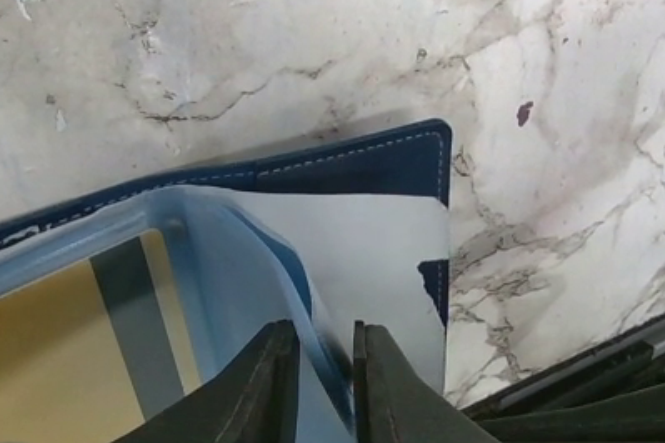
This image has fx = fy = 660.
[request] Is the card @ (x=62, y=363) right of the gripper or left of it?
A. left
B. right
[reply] A. left
